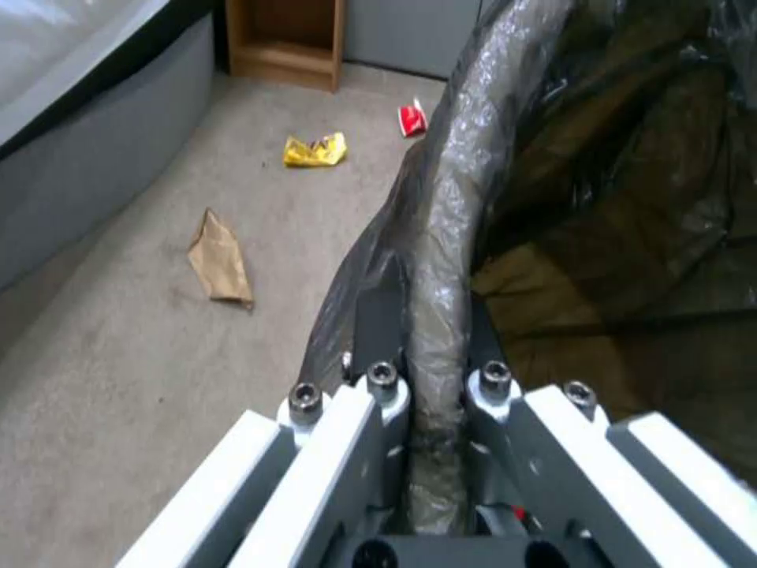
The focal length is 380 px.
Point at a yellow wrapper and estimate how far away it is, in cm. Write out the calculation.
Position in the image: (324, 152)
Edges: (284, 151), (346, 148)
Size in the image = √((346 − 284)² + (151 − 148)²) = 62 px
True size ≈ 17.8 cm
Distance = focal length × true size / size in the image = 380 × 17.8 / 62 = 109.1 cm
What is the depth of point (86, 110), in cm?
70.1
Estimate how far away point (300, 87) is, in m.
1.401
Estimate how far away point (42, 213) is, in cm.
67.2
